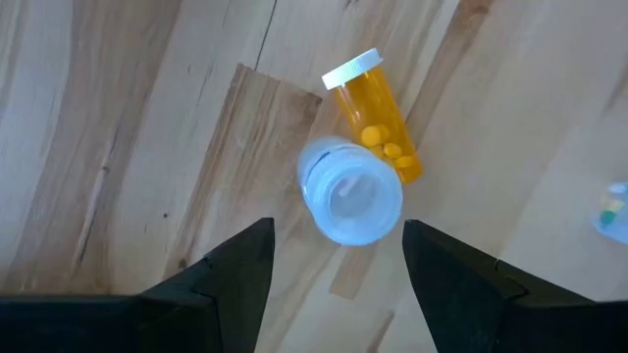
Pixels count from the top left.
Question: Would you mind estimating how wide the orange bottle located at [378, 117] is?
a: 43 millimeters
b: 6 millimeters
c: 23 millimeters
d: 12 millimeters
Answer: c

Question: Which object lies further away from the lens, the orange bottle located at [378, 117] or the upright blue-grey bottle located at [350, 191]?
a: the upright blue-grey bottle
b: the orange bottle
Answer: b

Question: Report the longest visible dimension of the orange bottle located at [378, 117].
a: 8 millimeters
b: 62 millimeters
c: 32 millimeters
d: 16 millimeters
Answer: b

